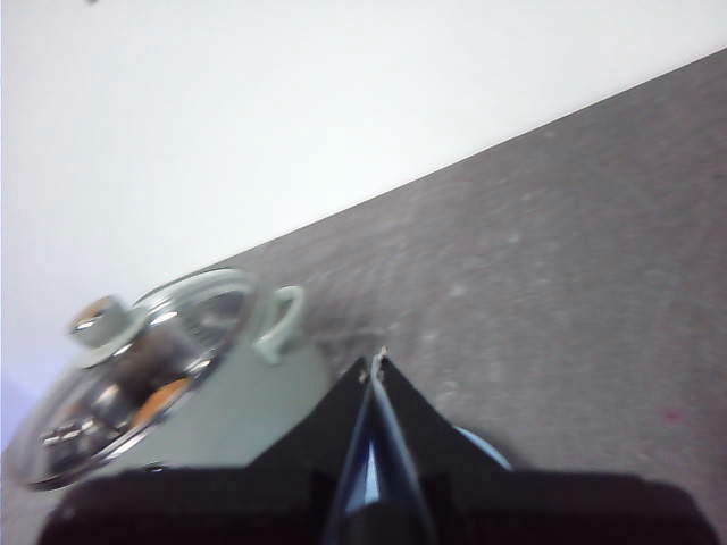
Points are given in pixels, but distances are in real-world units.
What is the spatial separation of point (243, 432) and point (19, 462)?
189 millimetres

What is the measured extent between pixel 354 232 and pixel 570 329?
43.1cm

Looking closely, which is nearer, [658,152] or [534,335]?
[534,335]

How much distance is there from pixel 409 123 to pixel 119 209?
0.56 m

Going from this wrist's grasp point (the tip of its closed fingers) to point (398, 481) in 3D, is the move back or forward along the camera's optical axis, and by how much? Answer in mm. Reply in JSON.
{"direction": "back", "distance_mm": 43}

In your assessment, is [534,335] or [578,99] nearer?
[534,335]

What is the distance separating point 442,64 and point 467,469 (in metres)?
0.71

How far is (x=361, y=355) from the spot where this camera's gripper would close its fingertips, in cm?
38.9

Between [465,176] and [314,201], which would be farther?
[314,201]

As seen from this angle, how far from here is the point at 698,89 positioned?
58.9 cm

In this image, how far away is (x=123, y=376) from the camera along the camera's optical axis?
493mm

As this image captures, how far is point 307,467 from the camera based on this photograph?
7.8 cm

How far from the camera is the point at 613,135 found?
23.69 inches

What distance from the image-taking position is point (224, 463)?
1.180 ft

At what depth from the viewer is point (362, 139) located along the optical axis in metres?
0.79

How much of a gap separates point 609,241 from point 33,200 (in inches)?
38.69

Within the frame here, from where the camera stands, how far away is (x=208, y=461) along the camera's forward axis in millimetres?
354

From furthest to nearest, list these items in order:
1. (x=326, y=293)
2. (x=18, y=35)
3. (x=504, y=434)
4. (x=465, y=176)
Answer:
1. (x=18, y=35)
2. (x=465, y=176)
3. (x=326, y=293)
4. (x=504, y=434)

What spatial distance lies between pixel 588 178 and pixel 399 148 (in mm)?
316

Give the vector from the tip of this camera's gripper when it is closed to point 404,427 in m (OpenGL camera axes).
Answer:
(0.006, -0.002, 0.042)

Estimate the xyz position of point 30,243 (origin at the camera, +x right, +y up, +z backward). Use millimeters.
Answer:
(-676, 54, -1015)

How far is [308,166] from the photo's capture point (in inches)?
32.90

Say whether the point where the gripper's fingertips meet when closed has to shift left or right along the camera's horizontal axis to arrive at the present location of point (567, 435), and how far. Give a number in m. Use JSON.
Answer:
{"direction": "right", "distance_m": 0.126}

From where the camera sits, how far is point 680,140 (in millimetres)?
526

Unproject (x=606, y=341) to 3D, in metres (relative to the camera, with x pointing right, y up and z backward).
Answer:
(0.170, -0.051, -0.376)

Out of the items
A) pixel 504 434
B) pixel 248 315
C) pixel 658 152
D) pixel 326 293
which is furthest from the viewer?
pixel 326 293

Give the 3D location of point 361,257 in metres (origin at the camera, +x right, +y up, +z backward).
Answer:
(-0.015, 0.019, -0.697)
